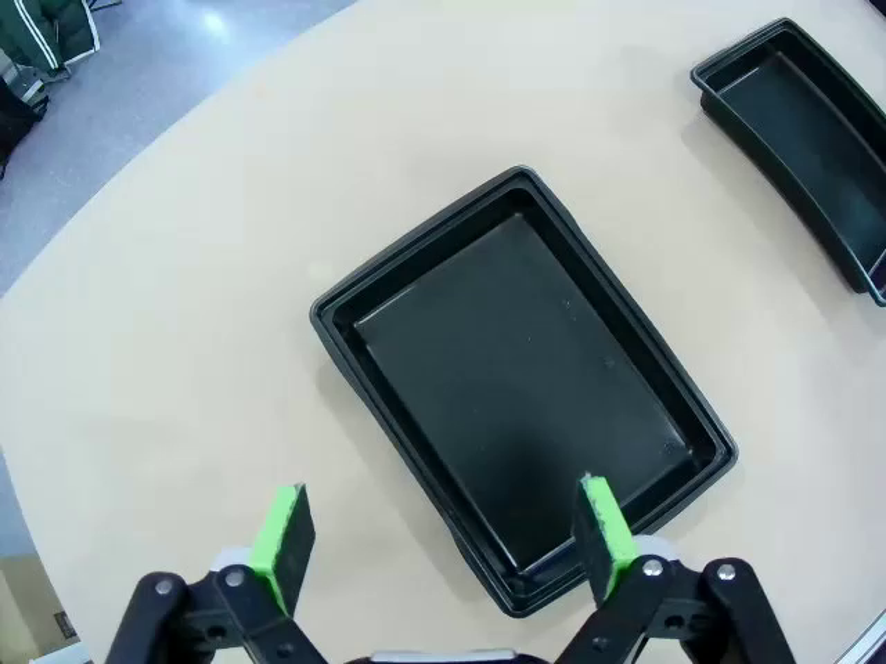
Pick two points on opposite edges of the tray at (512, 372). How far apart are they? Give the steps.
Physical size ≈ 13.4 cm
Edge pixels: (409, 466), (638, 307)
Size in the image = √((638 − 409)² + (466 − 307)²) = 279 px
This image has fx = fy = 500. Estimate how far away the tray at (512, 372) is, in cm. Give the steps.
Depth = focal length × physical size / size in the image = 500 × 13.4 / 279 = 24.0 cm
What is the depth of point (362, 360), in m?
0.253
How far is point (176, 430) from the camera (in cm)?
27.9
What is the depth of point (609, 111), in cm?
28.3
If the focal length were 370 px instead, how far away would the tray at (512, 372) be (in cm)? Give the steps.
Depth = focal length × physical size / size in the image = 370 × 13.4 / 279 = 17.8 cm
